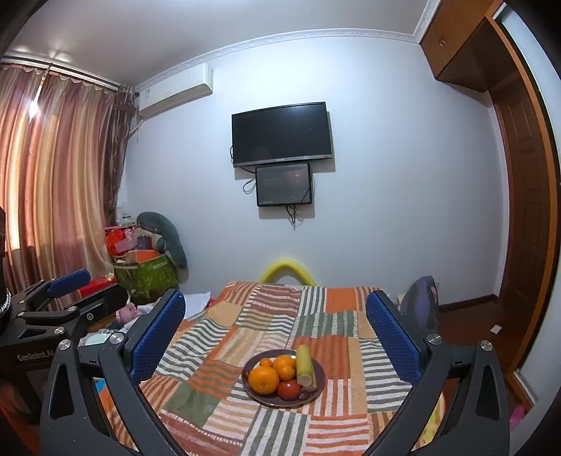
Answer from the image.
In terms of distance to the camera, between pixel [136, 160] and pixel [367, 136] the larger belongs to pixel [136, 160].
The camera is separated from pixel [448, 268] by 1.34 m.
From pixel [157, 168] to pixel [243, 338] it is 1.84 m.
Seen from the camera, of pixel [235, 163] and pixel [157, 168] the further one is pixel [157, 168].
